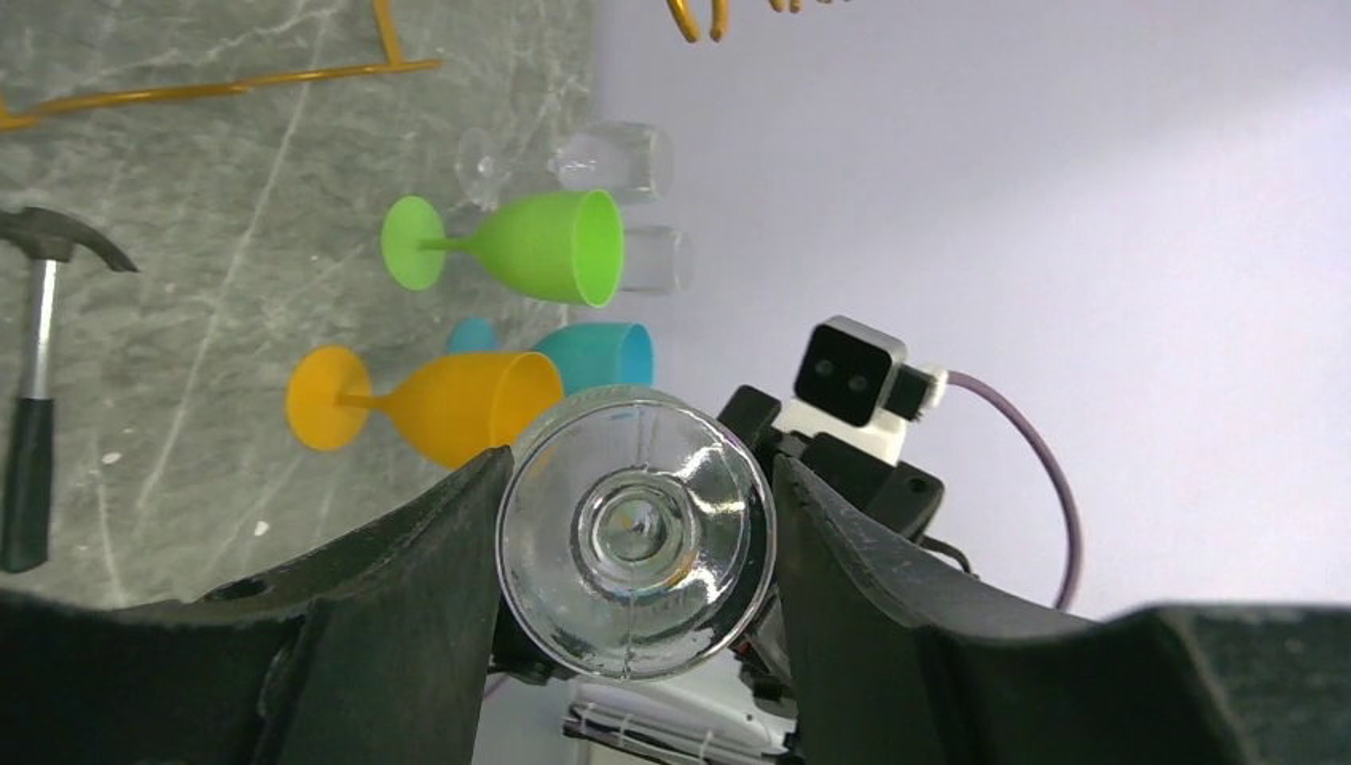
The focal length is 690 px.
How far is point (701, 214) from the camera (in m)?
0.82
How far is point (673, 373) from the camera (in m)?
0.85
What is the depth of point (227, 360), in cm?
41.1
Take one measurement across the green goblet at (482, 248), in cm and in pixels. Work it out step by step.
Physical size: about 18.6 cm
Edges: (383, 248), (623, 248)
Apparent size = 623 - 383 = 240 px
